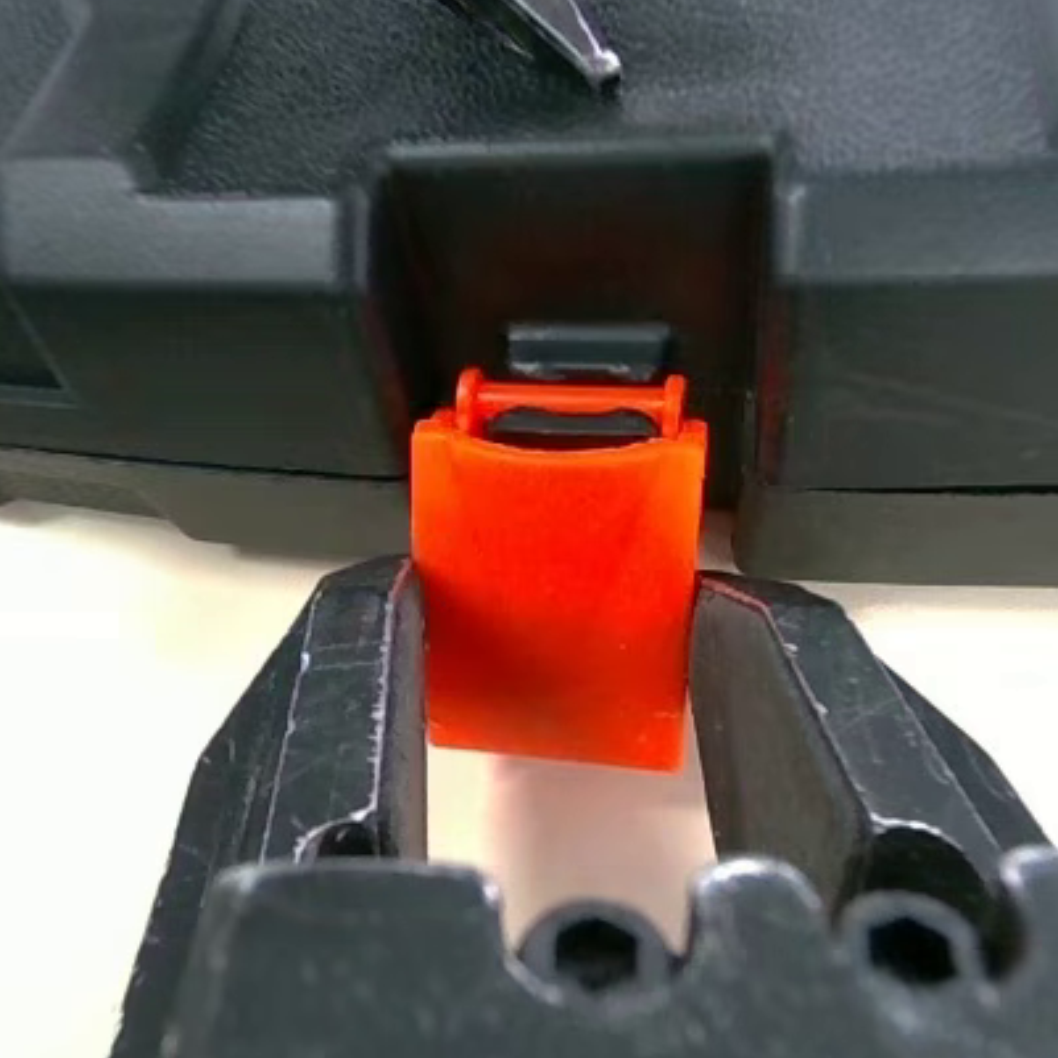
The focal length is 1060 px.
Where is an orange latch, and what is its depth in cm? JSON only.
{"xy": [555, 555], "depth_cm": 10.1}
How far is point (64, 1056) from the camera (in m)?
0.123
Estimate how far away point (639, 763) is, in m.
0.112
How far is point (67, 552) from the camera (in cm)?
16.2
